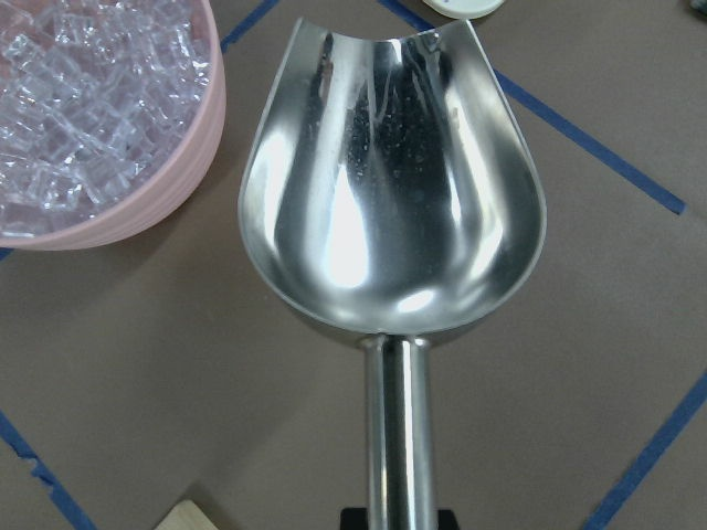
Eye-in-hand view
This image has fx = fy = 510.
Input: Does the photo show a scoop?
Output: Yes
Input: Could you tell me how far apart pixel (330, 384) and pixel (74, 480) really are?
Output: 0.172 meters
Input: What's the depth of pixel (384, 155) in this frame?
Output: 0.203 meters
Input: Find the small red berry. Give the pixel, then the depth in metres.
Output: No small red berry visible
